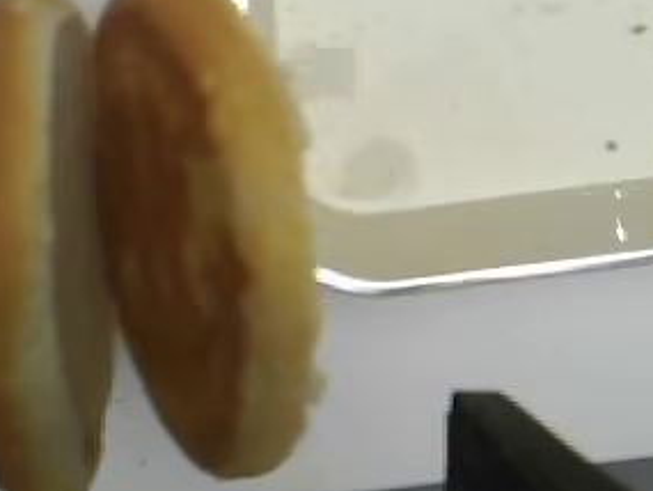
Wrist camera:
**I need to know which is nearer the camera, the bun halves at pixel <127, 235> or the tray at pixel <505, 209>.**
bun halves

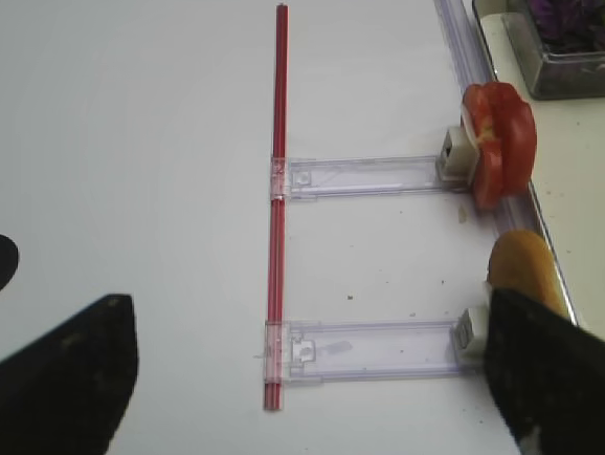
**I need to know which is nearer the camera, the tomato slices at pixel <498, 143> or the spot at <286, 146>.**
tomato slices at pixel <498, 143>

